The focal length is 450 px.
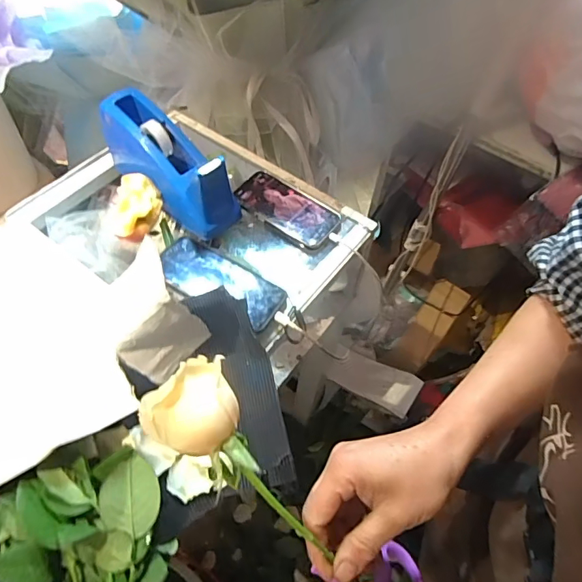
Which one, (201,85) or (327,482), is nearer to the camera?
(327,482)

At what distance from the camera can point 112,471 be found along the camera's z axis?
0.384 metres

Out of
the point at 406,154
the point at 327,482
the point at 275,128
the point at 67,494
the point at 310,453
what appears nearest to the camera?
the point at 327,482

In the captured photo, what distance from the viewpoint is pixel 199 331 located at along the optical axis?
441mm

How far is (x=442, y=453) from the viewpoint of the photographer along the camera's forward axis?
293mm

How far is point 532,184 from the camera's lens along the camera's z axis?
89.4 cm

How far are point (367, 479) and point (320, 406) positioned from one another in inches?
35.32

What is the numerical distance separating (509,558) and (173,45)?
2.639ft

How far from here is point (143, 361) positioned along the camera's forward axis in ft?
1.432

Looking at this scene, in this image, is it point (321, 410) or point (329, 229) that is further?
point (321, 410)

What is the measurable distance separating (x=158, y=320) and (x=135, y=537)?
183mm

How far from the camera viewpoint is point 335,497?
28.7 cm

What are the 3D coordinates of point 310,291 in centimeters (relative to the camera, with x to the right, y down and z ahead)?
(2.5, 0.0, 55.6)

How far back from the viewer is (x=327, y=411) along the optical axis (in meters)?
1.218

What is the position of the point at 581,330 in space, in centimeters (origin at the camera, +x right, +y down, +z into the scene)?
(19.9, 2.7, 30.9)

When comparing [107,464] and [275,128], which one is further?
[275,128]

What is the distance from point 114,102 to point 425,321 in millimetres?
801

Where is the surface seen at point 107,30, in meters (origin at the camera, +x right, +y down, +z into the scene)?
(-0.344, -0.487, 0.844)

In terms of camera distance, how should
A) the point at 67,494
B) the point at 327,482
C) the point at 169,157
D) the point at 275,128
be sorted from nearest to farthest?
the point at 327,482, the point at 67,494, the point at 169,157, the point at 275,128

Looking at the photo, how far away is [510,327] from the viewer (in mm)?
347

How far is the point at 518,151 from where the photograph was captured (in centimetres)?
77.0

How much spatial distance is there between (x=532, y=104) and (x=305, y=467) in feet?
2.956

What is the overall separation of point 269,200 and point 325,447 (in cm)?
74.6
